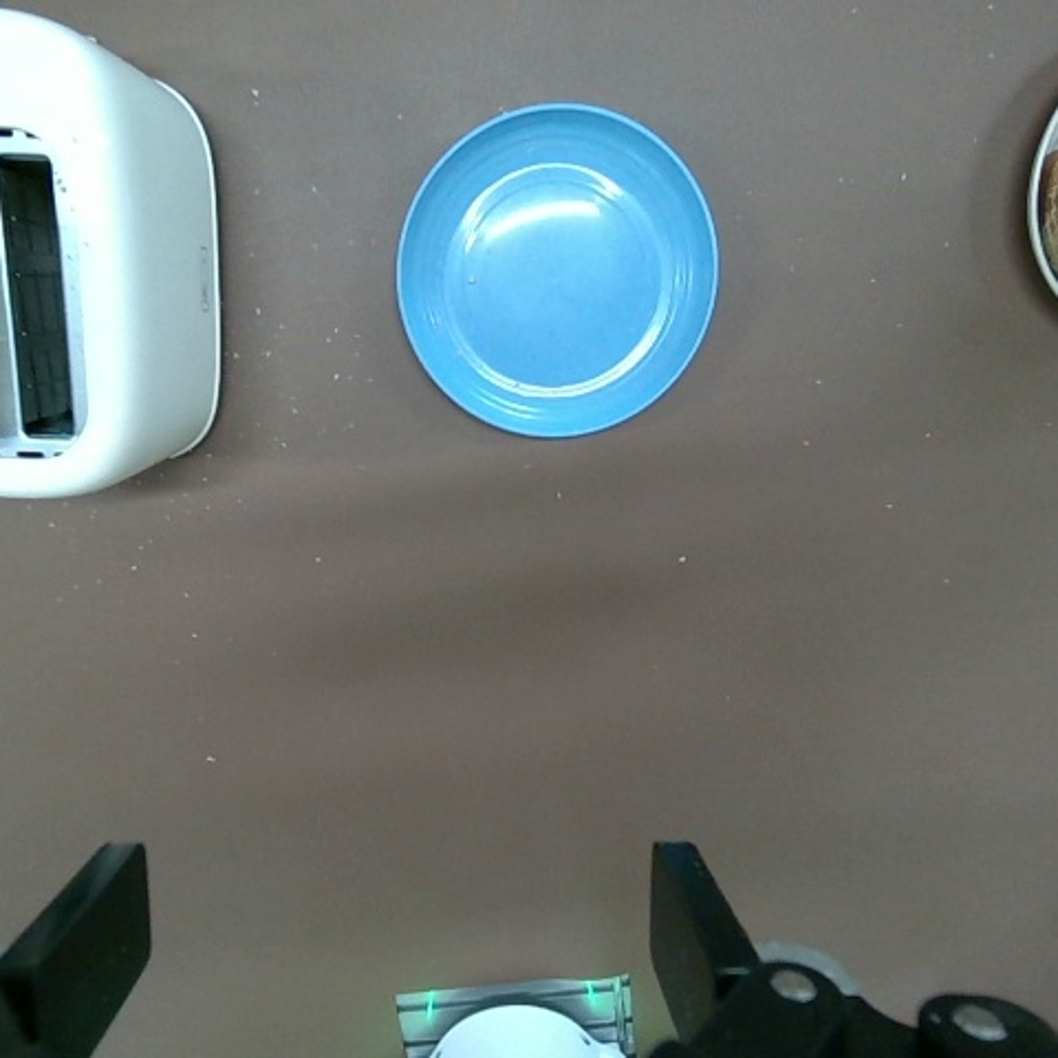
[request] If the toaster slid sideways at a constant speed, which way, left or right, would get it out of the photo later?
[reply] right
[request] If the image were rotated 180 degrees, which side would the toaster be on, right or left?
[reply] right
